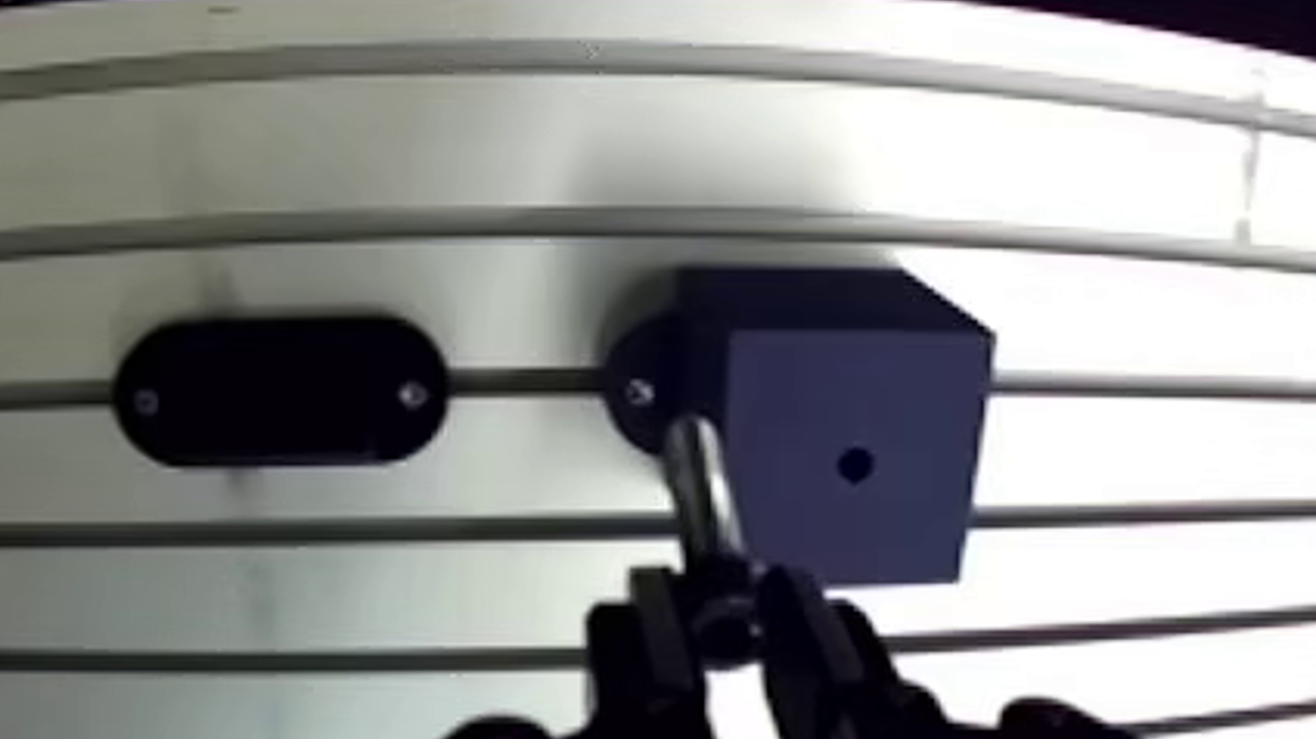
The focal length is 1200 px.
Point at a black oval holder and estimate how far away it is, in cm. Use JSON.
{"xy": [246, 392], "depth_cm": 34.9}
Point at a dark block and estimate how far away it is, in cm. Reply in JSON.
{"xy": [833, 355], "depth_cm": 29.5}
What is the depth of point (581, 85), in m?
0.331
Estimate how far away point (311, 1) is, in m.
0.318
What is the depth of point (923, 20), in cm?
32.4
